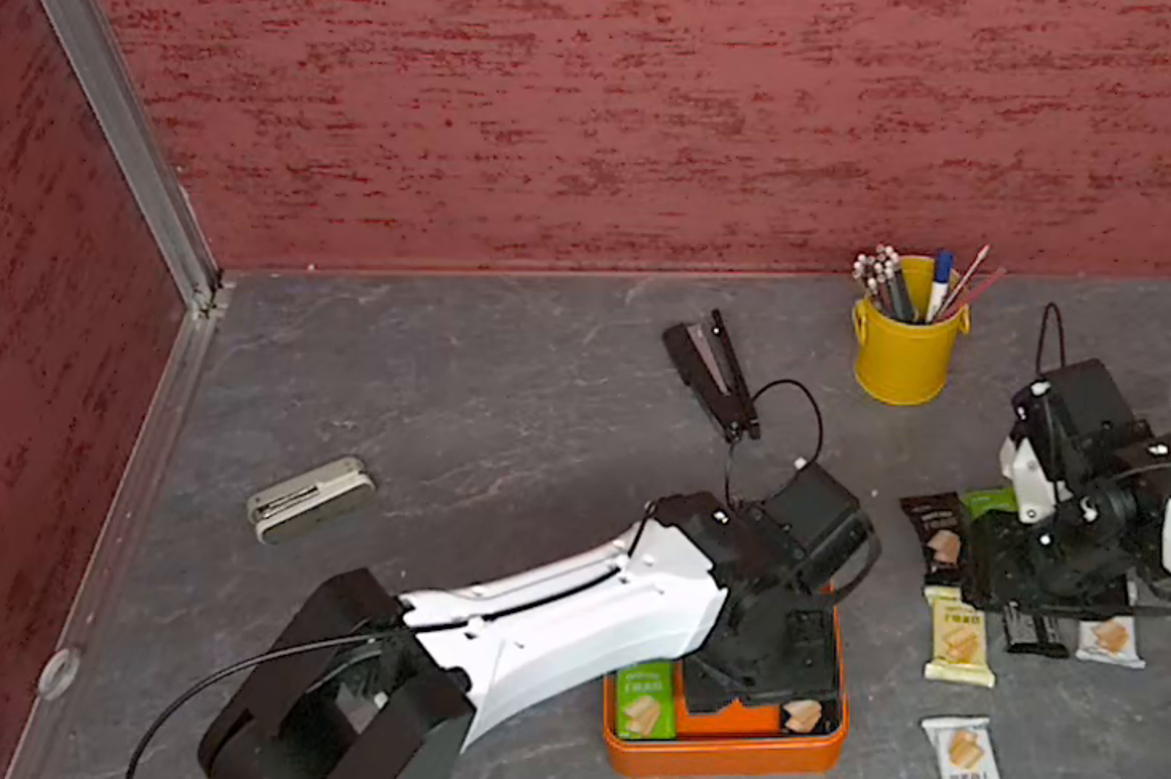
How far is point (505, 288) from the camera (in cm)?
123.4
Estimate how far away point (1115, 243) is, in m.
1.239
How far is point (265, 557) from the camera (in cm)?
101.4
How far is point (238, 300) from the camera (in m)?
1.226
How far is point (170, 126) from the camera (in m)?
1.128
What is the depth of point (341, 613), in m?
0.500
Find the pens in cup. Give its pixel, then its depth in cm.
(930, 284), 109.4 cm
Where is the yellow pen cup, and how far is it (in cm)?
(906, 364), 110.9 cm
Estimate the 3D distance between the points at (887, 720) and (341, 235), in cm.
75.1
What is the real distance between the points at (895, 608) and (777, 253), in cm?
43.6
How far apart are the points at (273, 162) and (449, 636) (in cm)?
79.8
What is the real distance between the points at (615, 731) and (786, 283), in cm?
54.3
